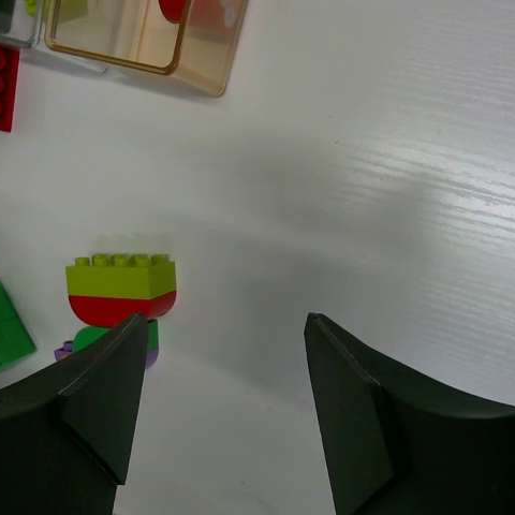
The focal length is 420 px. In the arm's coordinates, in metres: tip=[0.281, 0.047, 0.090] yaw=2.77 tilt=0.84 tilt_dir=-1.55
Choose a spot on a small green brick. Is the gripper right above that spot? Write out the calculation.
Small green brick: pixel (119, 276)
Where the gripper would land: (297, 283)
Error right in the image ~ -0.102 m
Error up in the image ~ 0.003 m
Image right, in the arm's axes = (cos(yaw), sin(yaw)) = (cos(2.77), sin(2.77)) = (-0.932, 0.363)
Image up, in the arm's axes = (-sin(yaw), cos(yaw)) = (-0.363, -0.932)
Move = error right * image right + error up * image up = -0.102 * (-0.932, 0.363) + 0.003 * (-0.363, -0.932) = (0.094, -0.040) m
Goal = tip + move = (0.281, 0.047) + (0.094, -0.040) = (0.375, 0.007) m
Length of the move = sqrt(0.094**2 + (-0.040)**2) = 0.102 m
Lined up (within 0.02 m)? 0.102 >= 0.02, so no
